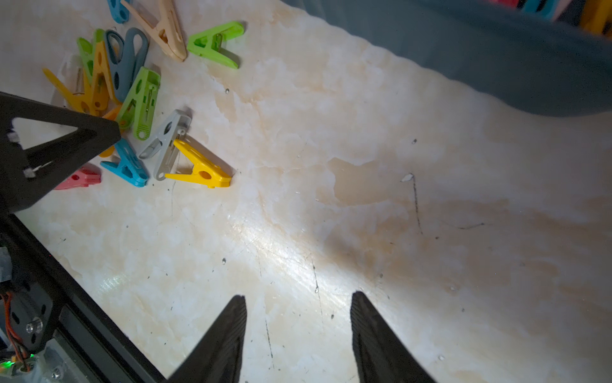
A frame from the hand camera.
Question: If I rotate the picture 270 degrees clockwise, is the gripper above or below the red clothespin at pixel (86, 177)?
A. above B. below
Answer: A.

Question: Scanning the photo from top to bottom, do you reach the red clothespin at pixel (86, 177) before the blue clothespin at pixel (124, 67)?
A. yes B. no
Answer: B.

Question: The blue clothespin at pixel (124, 67) never gets reached by a sideways scan starting at the image centre if the scan goes which way, right or left?
A. left B. right
Answer: B.

